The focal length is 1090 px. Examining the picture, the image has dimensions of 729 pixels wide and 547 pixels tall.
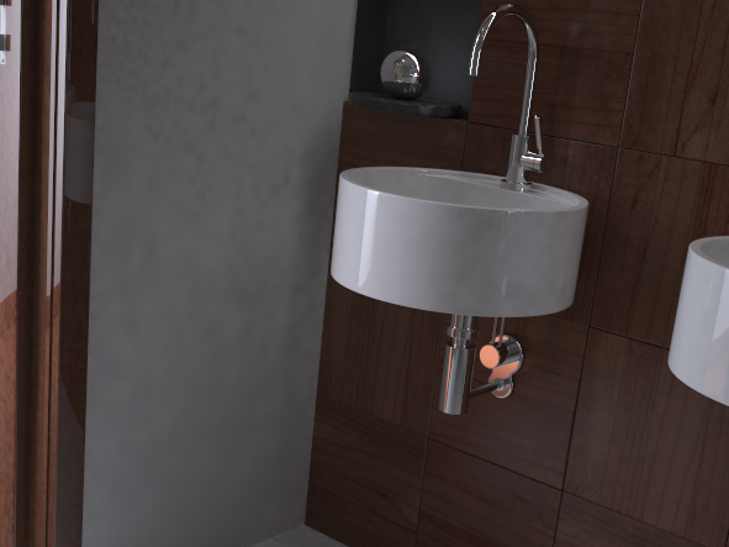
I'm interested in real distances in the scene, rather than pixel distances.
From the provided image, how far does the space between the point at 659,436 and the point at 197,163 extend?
95 centimetres

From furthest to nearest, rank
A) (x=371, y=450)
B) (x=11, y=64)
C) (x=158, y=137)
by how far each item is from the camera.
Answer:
(x=371, y=450) > (x=158, y=137) > (x=11, y=64)

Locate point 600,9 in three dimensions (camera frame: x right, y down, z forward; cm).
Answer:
(40, -44, 186)

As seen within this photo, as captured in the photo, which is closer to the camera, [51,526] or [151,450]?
[51,526]

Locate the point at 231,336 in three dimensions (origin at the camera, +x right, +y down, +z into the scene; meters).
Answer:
(-0.26, 0.12, 2.16)

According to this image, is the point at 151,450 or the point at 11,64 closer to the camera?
the point at 11,64

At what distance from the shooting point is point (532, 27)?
1863 mm

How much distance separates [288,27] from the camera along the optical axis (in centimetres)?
210

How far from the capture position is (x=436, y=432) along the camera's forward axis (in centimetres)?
219

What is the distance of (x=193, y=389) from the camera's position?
2112 millimetres

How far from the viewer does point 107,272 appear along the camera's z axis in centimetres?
190

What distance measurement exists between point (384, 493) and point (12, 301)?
0.88 meters

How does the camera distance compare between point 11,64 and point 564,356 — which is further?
point 564,356

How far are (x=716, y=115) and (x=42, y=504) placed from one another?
4.35 ft

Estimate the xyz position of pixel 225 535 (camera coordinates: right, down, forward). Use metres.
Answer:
(-0.29, 0.55, 2.27)

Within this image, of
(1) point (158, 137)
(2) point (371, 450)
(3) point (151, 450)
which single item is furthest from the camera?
(2) point (371, 450)

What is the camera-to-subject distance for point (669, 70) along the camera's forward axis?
5.89 feet

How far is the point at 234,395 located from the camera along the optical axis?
2.20 metres

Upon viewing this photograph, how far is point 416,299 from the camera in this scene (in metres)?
1.67

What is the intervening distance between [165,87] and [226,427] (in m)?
0.70

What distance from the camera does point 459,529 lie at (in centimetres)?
218

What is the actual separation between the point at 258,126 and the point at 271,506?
2.74 feet

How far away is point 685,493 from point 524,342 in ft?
1.30
